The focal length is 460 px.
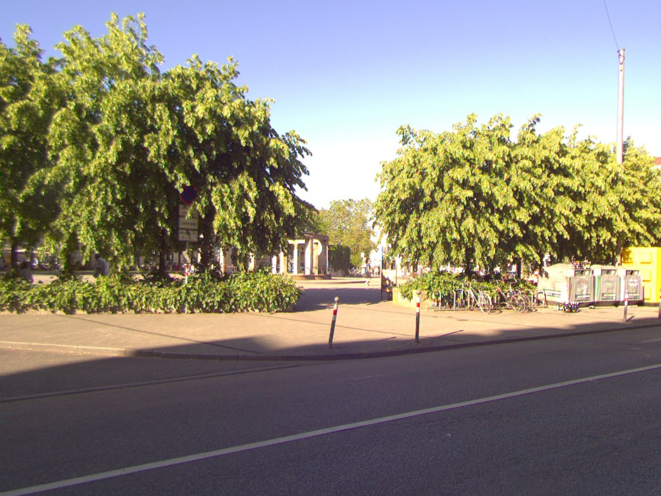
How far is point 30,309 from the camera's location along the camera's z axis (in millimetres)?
12962

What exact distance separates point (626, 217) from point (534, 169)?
6.45 meters

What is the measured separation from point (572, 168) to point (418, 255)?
725 cm

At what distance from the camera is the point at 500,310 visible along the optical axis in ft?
48.0

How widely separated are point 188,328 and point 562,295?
13310 mm

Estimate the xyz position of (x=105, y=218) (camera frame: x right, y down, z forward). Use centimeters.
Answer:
(-612, -76, 1280)

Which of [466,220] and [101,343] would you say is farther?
[466,220]

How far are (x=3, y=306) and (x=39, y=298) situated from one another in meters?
0.92

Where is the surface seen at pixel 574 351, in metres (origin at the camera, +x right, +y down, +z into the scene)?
(4.47, 1.81, 8.05)

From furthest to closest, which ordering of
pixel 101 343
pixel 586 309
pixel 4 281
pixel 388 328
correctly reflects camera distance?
pixel 586 309
pixel 4 281
pixel 388 328
pixel 101 343

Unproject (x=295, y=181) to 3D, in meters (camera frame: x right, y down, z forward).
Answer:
(-1.13, -2.10, 15.19)

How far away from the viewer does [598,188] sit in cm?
1883

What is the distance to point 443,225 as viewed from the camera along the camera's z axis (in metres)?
15.9

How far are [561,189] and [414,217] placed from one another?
6563mm

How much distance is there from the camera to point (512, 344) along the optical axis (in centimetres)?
905

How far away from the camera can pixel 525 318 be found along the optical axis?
12.9 meters

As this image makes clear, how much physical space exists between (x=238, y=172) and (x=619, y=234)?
15985 mm

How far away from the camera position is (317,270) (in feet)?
122

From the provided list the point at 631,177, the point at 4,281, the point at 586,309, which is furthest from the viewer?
the point at 631,177

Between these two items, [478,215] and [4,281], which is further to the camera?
[478,215]

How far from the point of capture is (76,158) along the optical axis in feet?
41.4

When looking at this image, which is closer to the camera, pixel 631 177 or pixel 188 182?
pixel 188 182

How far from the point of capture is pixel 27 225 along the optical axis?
1339 centimetres
